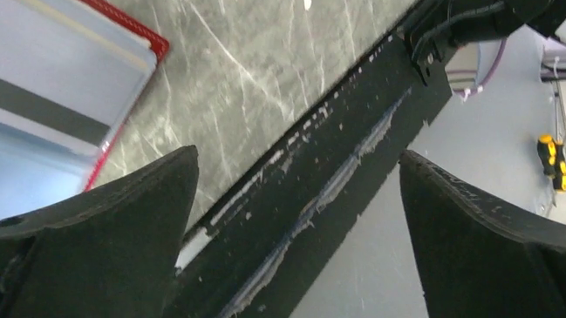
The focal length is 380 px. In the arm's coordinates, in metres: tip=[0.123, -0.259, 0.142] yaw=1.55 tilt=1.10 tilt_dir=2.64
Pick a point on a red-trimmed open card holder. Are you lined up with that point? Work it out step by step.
Red-trimmed open card holder: pixel (31, 48)
Going straight down, the gripper lands at: (168, 140)
Error right in the image ≈ -0.075 m
Error up in the image ≈ 0.047 m
Image right, in the arm's axes = (cos(yaw), sin(yaw)) = (cos(1.55), sin(1.55)) = (0.021, 1.000)
Image up, in the arm's axes = (-sin(yaw), cos(yaw)) = (-1.000, 0.021)
Move = error right × image right + error up × image up = -0.075 × (0.021, 1.000) + 0.047 × (-1.000, 0.021) = (-0.049, -0.074) m
New position = tip + move = (0.123, -0.259) + (-0.049, -0.074) = (0.074, -0.333) m
Length of the move = √((-0.049)² + (-0.074)²) = 0.089 m
Lined up (within 0.02 m)? 0.089 ≥ 0.02, so no
